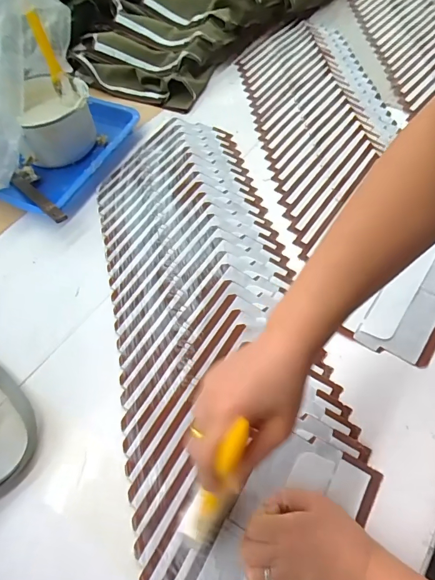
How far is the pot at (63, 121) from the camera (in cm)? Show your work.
Edge pixels: (46, 75), (46, 168)
True size ≈ 15.8 cm
Apparent size = 168 − 75 = 93 px
Focal length ≈ 380 px
Depth = focal length × true size ÷ apparent size = 380 × 15.8 ÷ 93 = 64.6 cm
